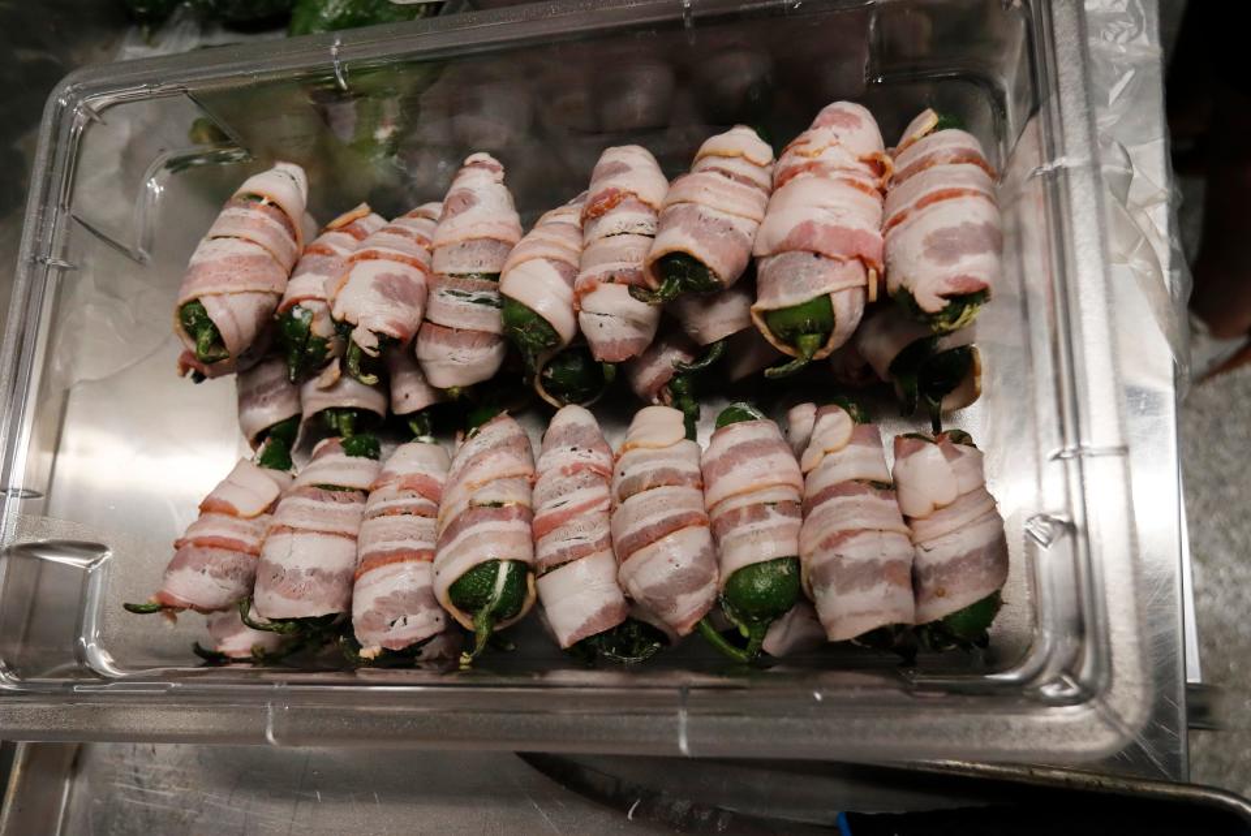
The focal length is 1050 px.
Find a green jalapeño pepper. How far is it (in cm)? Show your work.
Position in the image: (755, 582)
Opposite edges: (749, 405), (755, 658)
Span in the image = √((755 - 749)² + (658 - 405)²) = 253 px
Physical span ≈ 9.5 cm
Distance from the camera = focal length · physical span / span in the image = 1050 · 9.5 / 253 = 39.4 cm
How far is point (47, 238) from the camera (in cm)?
50.5
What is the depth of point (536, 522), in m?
0.43
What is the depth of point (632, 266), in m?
0.44
